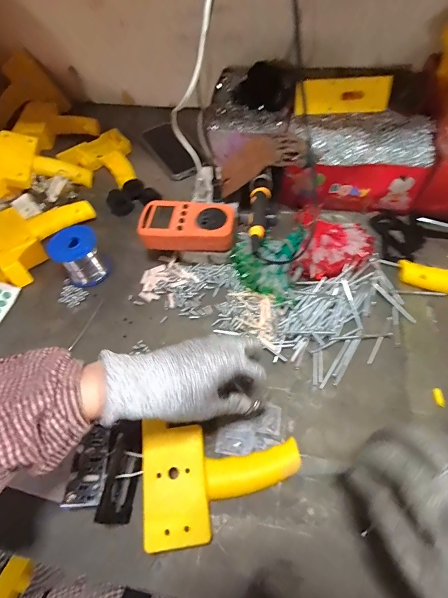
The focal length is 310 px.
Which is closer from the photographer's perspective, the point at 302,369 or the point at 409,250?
the point at 302,369

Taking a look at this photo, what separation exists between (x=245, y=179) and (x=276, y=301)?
18.5 cm

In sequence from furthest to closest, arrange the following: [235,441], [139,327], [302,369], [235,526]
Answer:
[139,327] → [302,369] → [235,441] → [235,526]

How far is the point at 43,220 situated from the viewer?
482 millimetres

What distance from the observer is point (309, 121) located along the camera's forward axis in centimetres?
49.0

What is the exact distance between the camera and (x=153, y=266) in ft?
1.52

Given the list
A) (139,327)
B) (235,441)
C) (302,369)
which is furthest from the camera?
(139,327)

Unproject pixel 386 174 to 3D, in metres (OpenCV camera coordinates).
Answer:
(0.230, -0.176, 0.442)

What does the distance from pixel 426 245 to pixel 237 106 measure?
0.38m

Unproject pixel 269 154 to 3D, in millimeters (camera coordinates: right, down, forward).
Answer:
(66, -207, 446)

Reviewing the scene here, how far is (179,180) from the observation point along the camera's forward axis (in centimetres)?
56.5

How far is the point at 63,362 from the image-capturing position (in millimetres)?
246

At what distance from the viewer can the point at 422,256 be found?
0.45 meters

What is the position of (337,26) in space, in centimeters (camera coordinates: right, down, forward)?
(18.7, -44.7, 51.2)

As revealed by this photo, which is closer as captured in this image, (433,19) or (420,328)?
(420,328)

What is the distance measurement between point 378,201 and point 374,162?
6.1 centimetres

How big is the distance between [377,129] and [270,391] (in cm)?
42.8

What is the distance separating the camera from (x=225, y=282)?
1.443 feet

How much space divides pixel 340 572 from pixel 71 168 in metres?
0.66

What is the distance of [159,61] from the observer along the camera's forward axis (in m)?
0.73

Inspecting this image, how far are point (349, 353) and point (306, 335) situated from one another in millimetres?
55

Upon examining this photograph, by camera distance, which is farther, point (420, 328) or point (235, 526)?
point (420, 328)

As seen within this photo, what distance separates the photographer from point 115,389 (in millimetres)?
231
